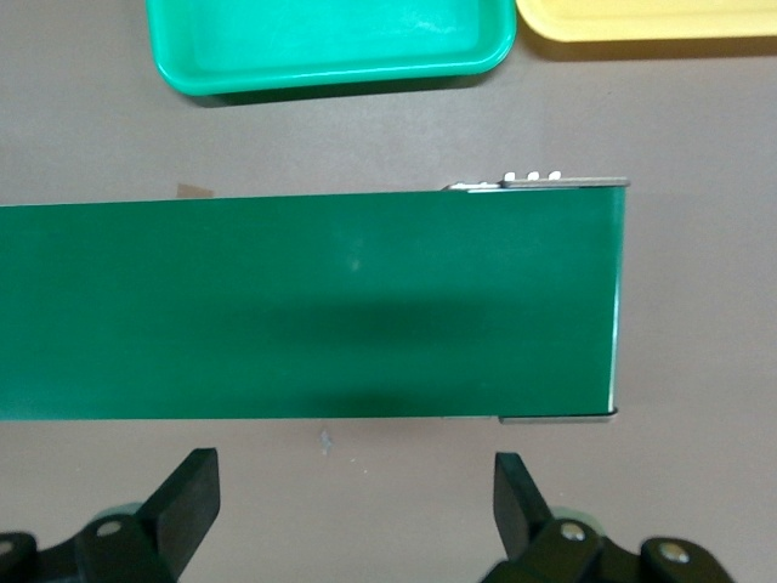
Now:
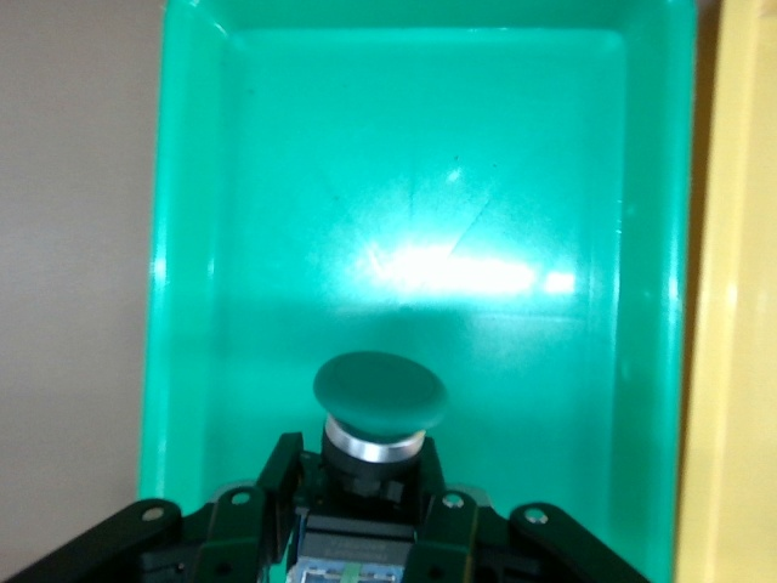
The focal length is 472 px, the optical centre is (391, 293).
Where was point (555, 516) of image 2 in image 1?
on the gripper
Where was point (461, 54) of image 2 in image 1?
out of view
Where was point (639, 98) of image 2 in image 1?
out of view
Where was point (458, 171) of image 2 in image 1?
out of view
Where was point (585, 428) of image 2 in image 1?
out of view
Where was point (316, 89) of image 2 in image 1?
out of view
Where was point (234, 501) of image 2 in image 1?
on the gripper
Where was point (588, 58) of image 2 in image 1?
out of view
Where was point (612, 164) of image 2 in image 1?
out of view
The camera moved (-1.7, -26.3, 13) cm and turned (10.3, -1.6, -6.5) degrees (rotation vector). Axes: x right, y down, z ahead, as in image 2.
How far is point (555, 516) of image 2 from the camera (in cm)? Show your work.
Same point in image 1: it moves with the camera, so can't triangulate
Depth by eye: about 10.7 cm
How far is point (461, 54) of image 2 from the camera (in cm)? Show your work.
Same point in image 1: out of view, so can't triangulate
Depth by eye: about 24.5 cm
